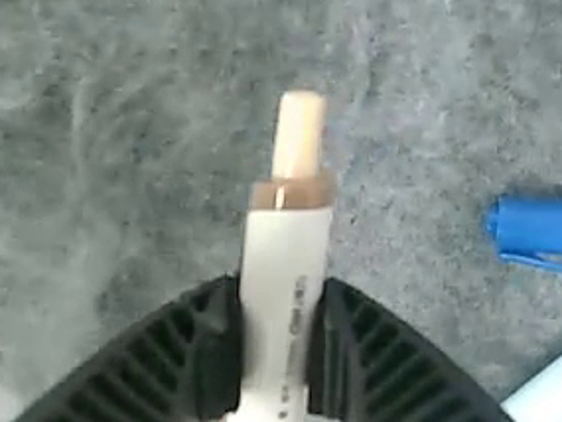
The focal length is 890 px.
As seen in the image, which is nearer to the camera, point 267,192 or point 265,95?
point 267,192

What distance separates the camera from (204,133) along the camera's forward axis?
219 millimetres

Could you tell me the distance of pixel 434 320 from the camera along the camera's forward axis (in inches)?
8.32

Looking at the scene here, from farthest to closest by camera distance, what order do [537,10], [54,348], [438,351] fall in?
[54,348], [537,10], [438,351]

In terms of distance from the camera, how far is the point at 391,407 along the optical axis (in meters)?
0.11

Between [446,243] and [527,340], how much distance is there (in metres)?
0.03

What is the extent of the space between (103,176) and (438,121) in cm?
8.6

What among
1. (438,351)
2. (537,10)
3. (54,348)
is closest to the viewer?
(438,351)

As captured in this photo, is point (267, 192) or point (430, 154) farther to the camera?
point (430, 154)

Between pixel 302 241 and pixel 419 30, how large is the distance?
91mm

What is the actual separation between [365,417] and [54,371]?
152 millimetres

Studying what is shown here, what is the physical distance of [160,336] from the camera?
12.1 centimetres

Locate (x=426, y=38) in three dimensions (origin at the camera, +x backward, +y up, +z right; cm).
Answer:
(-20.1, 4.0, 3.4)

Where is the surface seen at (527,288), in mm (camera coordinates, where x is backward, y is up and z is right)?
(-206, -18, 58)

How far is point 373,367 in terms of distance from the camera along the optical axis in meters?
0.12

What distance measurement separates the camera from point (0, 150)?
23.4cm

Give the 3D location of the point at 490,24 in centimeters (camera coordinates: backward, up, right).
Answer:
(-19.7, 4.2, 4.7)

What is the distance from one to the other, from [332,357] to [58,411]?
3.9 cm

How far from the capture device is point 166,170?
0.732 ft

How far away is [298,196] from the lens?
0.13 meters

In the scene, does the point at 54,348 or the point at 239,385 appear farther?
the point at 54,348

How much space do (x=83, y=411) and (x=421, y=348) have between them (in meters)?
0.04

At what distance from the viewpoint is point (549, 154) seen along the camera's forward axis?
0.20 meters
